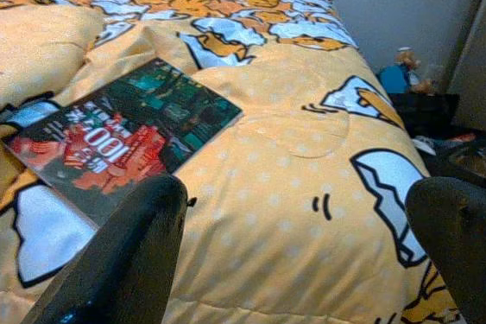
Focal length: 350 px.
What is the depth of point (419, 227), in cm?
9.9
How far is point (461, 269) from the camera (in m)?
0.082
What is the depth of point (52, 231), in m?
0.304
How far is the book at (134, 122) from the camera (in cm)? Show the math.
Real span ~ 19.5 cm
Opposite edges: (51, 185), (192, 80)
Span in the image = sqrt((192 - 51)**2 + (185 - 80)**2) = 176 px
Distance = focal length * real span / span in the image = 350 * 19.5 / 176 = 38.8 cm
